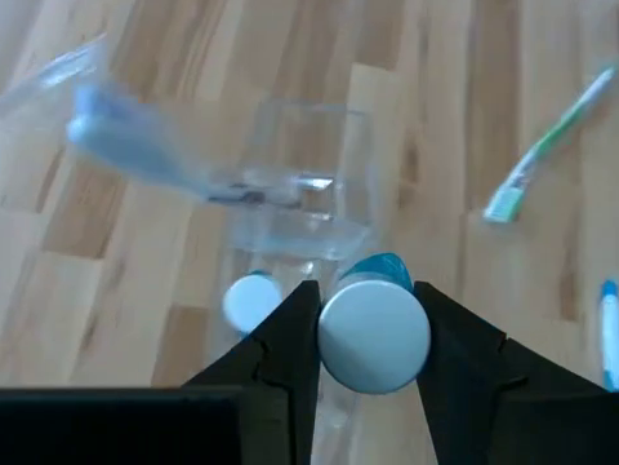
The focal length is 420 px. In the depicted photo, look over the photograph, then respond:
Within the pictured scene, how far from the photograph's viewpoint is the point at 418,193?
0.270 metres

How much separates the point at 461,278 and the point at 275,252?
0.117 metres

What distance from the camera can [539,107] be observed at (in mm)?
294

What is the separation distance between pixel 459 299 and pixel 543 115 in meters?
0.151

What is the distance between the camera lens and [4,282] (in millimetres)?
237

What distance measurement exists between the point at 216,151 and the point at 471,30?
209 millimetres

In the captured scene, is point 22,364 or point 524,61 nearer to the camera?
point 22,364

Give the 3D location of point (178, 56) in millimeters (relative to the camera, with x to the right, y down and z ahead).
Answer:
(-86, -116, 280)

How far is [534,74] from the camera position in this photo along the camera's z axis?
0.300 m

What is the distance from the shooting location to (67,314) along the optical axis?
9.25 inches

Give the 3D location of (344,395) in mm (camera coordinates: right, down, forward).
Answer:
(20, 93, 235)

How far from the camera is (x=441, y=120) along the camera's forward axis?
285mm

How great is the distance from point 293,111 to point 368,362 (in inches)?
8.69

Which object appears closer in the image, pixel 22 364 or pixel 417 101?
pixel 22 364

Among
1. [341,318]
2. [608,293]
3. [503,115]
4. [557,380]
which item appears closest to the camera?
[557,380]

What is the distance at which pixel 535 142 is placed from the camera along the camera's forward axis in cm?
28.6

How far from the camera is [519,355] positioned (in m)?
0.066
